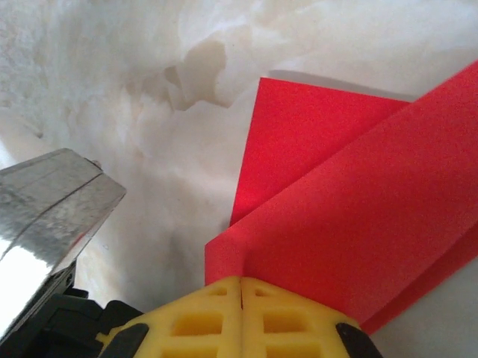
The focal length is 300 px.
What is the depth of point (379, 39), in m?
0.074
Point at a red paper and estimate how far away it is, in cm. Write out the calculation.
Pixel: (344, 239)
Edge pixels: (331, 158), (415, 278)
Apparent span = √((415 - 331)² + (278 - 158)²) = 146 px
Physical span ≈ 3.5 cm
Distance from the camera = focal length · physical span / apparent span = 300 · 3.5 / 146 = 7.2 cm
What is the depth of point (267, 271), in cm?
9.4
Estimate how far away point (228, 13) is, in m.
0.108
